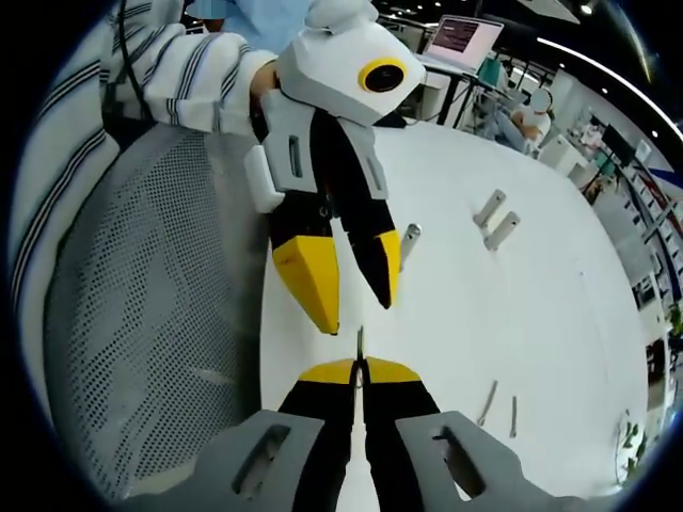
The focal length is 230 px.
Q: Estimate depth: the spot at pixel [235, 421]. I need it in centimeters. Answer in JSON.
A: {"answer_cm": 15.7}
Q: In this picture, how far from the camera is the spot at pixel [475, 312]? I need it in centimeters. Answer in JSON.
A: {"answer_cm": 22.2}
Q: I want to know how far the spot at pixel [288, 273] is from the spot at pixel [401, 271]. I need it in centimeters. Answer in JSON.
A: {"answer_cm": 16.6}
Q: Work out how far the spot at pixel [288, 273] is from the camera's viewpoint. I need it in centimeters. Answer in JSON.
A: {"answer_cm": 9.5}
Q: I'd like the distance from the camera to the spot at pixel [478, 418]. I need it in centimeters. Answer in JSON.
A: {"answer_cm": 15.6}
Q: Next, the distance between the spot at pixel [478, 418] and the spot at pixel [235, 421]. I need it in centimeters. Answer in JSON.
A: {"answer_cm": 24.4}
